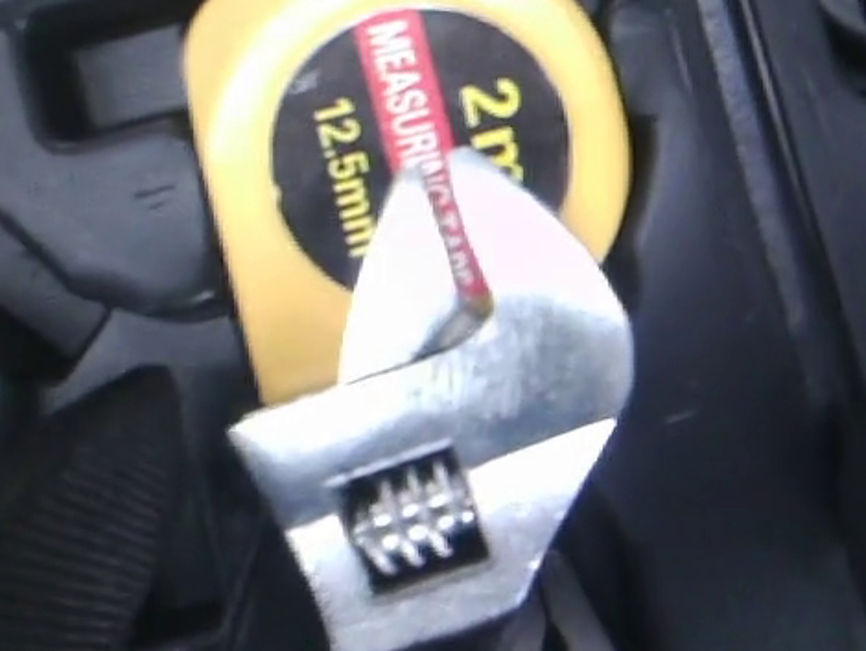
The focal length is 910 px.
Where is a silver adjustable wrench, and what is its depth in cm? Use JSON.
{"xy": [417, 484], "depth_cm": 12.3}
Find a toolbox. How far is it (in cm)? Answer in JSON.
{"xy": [828, 504], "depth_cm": 12.8}
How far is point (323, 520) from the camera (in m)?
0.12
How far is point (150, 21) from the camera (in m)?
0.14
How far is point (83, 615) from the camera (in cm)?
9.6
